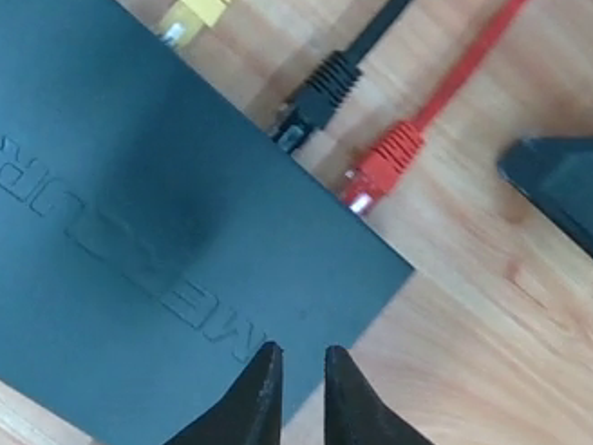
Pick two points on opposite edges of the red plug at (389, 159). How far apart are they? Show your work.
Actual size ≈ 3.2 cm
Endpoints: (347, 203), (418, 131)
Size in the image = √((418 - 347)² + (203 - 131)²) = 101 px
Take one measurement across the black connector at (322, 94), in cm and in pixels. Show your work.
Actual size ≈ 3.3 cm
Endpoints: (277, 146), (352, 62)
Size in the image = √((352 - 277)² + (146 - 62)²) = 113 px
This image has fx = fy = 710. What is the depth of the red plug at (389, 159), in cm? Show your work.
Depth = focal length · actual size / size in the image = 710 · 3.2 / 101 = 22.5 cm
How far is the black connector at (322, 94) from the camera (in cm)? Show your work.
Depth = focal length · actual size / size in the image = 710 · 3.3 / 113 = 20.7 cm
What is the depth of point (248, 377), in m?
0.127
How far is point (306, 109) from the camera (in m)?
0.205
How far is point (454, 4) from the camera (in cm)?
22.7
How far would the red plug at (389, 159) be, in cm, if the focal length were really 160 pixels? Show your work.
Depth = focal length · actual size / size in the image = 160 · 3.2 / 101 = 5.1 cm
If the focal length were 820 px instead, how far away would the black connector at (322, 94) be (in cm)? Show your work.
Depth = focal length · actual size / size in the image = 820 · 3.3 / 113 = 23.9 cm
